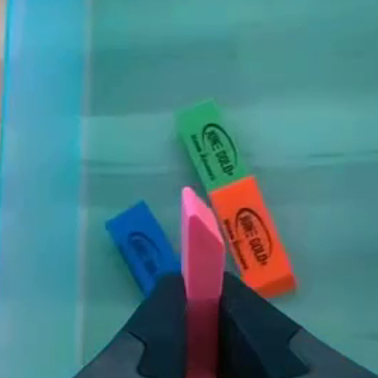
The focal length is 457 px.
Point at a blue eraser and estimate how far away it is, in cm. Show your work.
Position in the image: (139, 246)
Edges: (125, 260), (164, 235)
Span in pixels = sqrt((164 - 125)**2 + (260 - 235)**2) = 46 px
True span ~ 2.0 cm
Depth = focal length * true span / span in pixels = 457 * 2.0 / 46 = 19.9 cm
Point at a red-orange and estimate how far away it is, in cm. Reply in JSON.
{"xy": [252, 236], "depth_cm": 18.7}
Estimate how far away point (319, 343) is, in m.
0.071
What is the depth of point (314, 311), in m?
0.188
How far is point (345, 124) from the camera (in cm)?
19.7
